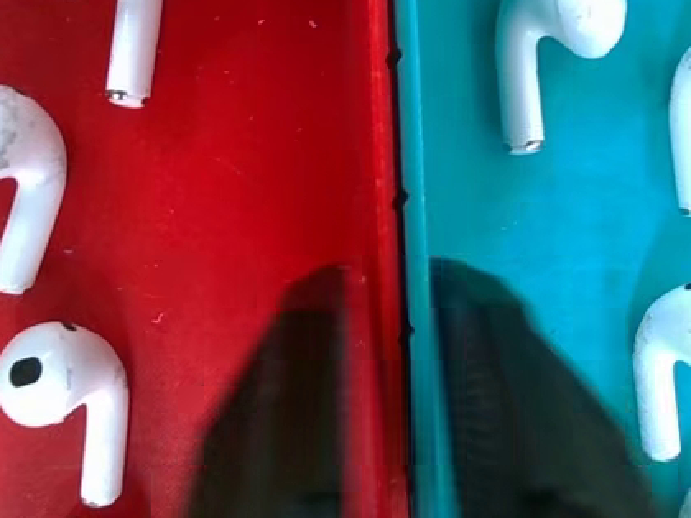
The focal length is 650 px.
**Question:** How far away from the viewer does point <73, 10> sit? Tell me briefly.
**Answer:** 10.2 cm, roughly.

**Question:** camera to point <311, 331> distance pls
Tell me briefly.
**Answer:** 7.7 cm or so.

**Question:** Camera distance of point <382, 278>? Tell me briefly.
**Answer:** 9.2 cm from the camera.

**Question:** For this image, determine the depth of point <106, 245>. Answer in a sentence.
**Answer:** Point <106, 245> sits about 11.0 cm away.

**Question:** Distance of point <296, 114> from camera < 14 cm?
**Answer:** yep

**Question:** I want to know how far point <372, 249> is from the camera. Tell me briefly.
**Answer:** Depth: 9.4 cm.

